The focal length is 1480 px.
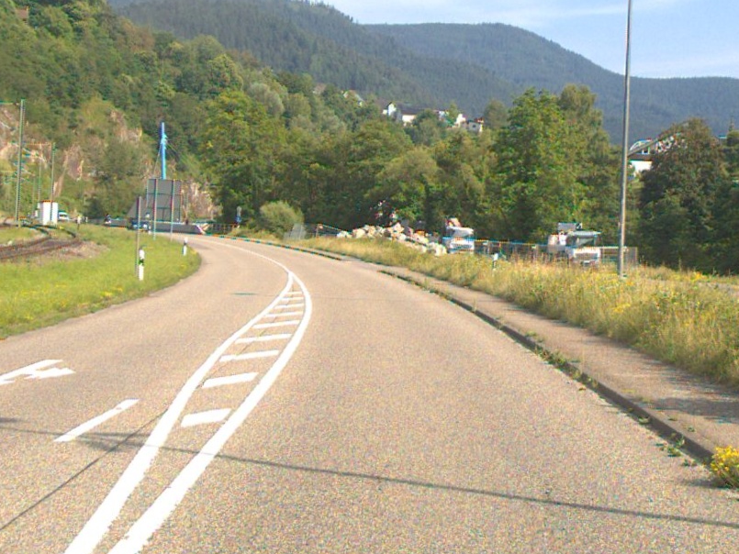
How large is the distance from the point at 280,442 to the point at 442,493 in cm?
252

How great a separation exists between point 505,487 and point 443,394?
19.1 feet

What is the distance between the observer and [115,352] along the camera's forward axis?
21006mm

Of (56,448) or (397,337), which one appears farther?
(397,337)

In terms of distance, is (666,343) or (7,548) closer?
(7,548)

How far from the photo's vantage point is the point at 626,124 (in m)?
35.6

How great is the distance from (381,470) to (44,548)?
314cm

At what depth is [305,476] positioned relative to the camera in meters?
9.90

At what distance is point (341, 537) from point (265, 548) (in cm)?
46

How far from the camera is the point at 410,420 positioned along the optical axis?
1287 centimetres

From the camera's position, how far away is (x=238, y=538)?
7.78 metres

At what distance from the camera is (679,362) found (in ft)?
60.3

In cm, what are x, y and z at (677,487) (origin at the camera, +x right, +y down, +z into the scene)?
(201, 131, 962)

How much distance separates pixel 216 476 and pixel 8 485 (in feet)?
4.28

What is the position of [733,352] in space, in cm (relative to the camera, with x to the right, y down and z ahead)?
(398, 79, 1608)

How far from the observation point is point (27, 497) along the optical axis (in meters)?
9.01

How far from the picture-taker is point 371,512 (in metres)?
8.60

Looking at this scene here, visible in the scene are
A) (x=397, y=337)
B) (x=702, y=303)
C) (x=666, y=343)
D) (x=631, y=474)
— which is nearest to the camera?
(x=631, y=474)

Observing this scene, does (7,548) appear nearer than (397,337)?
Yes

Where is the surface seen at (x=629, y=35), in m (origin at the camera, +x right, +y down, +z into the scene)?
(6.28, -5.57, 35.48)

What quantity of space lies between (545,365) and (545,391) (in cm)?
326

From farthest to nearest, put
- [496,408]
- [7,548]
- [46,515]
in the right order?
[496,408], [46,515], [7,548]

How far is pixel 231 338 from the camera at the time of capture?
79.5 feet
